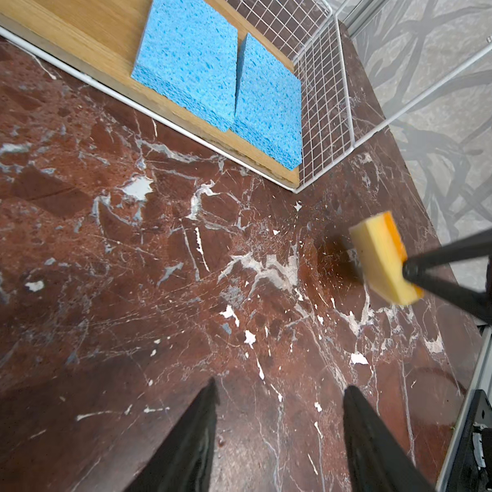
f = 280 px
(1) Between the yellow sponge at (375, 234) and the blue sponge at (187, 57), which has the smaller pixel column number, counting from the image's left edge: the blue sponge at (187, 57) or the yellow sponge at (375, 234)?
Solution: The blue sponge.
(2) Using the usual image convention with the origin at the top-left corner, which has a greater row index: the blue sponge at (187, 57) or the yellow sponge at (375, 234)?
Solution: The yellow sponge.
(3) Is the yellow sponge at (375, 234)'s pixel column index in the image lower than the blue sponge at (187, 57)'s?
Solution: No.
